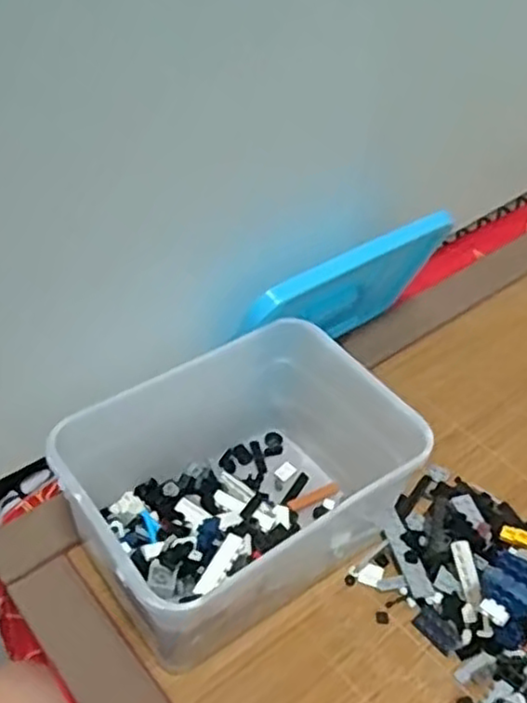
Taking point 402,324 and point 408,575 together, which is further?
point 402,324

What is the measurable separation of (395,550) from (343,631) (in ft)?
0.24

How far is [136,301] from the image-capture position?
50.9 centimetres

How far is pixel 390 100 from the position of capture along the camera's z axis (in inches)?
22.73

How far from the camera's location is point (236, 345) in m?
0.51

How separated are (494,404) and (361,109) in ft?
0.93

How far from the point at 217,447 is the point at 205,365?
0.305 ft

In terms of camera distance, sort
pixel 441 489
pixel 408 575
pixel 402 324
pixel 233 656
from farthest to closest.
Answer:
pixel 402 324
pixel 441 489
pixel 408 575
pixel 233 656

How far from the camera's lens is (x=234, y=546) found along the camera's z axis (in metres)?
0.44

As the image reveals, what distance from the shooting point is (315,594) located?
0.50 m

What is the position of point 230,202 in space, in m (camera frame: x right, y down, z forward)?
(-0.025, -0.111, 0.529)

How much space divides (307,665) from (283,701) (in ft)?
0.10

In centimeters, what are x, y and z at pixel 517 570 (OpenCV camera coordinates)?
(16.1, 14.0, 45.3)

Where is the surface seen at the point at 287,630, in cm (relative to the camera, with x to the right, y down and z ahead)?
(1.6, 19.1, 47.4)

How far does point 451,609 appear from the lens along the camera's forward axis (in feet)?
1.60

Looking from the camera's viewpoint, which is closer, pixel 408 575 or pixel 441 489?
pixel 408 575

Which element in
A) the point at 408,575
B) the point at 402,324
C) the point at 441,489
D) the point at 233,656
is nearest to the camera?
the point at 233,656

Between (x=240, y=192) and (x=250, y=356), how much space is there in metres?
0.12

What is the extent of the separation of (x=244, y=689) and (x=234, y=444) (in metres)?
0.20

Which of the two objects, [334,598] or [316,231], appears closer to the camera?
[334,598]

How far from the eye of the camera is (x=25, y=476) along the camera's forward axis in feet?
1.79

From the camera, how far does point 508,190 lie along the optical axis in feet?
2.65

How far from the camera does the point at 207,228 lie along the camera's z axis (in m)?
0.53
